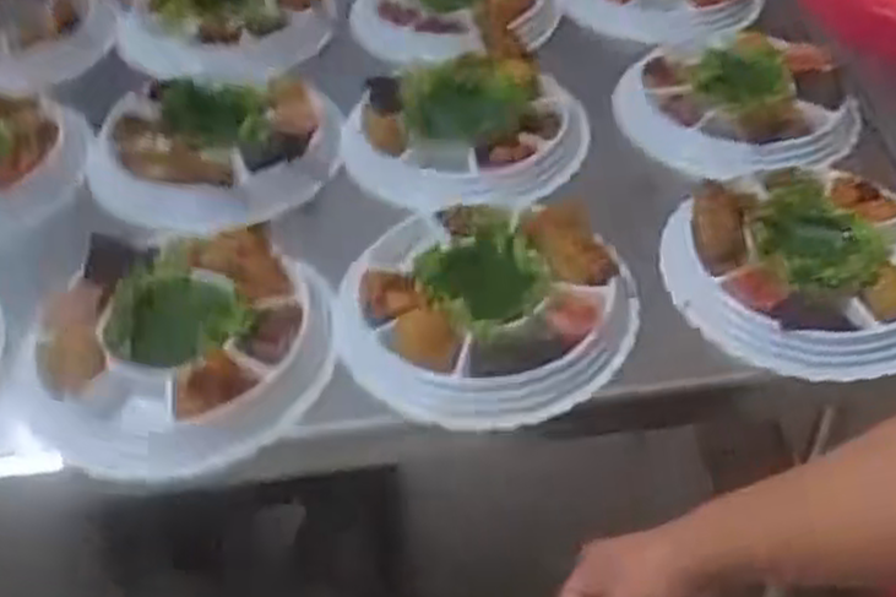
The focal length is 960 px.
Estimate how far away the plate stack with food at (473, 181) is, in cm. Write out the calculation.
Opposite edges: (340, 159), (590, 129)
Real span ≈ 23.6 cm
Span in the image = √((590 - 340)² + (159 - 129)²) = 252 px
Depth = focal length · real span / span in the image = 960 · 23.6 / 252 = 89.9 cm
